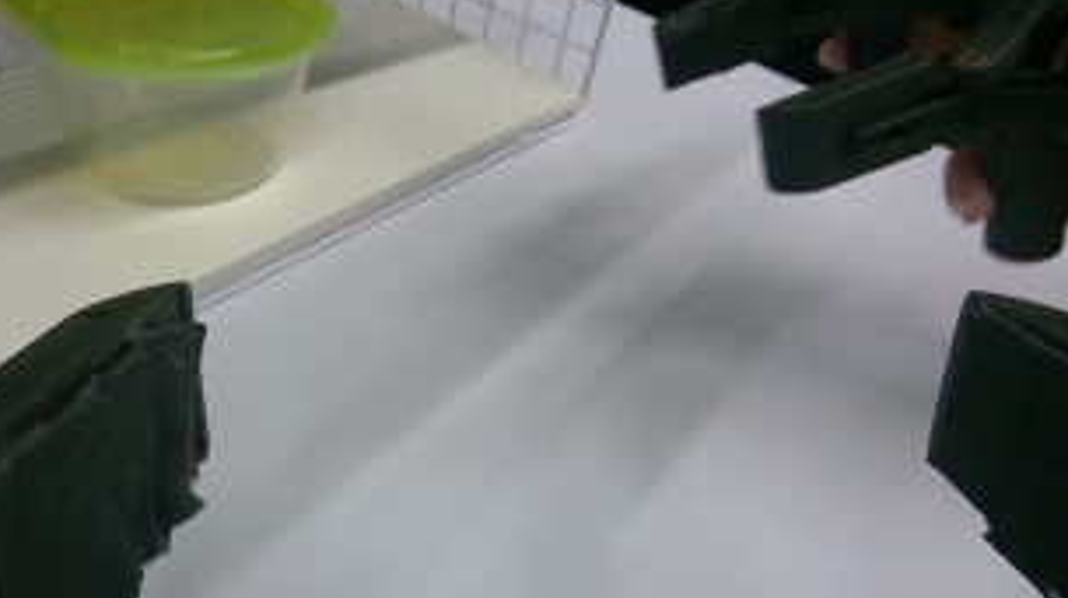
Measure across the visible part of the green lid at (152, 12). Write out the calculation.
Physical size ≈ 10.2 cm
Edge pixels: (8, 12), (330, 12)
Size in pixels = 330 - 8 = 322 px
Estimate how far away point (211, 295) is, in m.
0.259
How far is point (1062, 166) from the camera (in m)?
0.236
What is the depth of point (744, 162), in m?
0.427
